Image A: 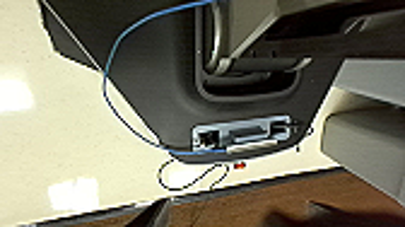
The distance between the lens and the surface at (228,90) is 42.1 cm.
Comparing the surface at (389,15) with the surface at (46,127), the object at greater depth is the surface at (46,127).
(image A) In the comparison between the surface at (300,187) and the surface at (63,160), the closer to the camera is the surface at (63,160).
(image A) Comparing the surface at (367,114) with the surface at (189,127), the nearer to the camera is the surface at (189,127).
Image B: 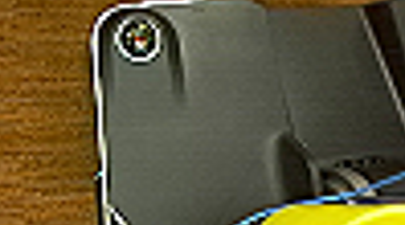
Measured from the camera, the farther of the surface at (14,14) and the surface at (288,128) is the surface at (14,14).
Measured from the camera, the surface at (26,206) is 66.5 cm away.
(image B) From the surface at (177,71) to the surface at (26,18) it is 43.2 cm.
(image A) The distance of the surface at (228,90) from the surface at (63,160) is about 58.6 cm.
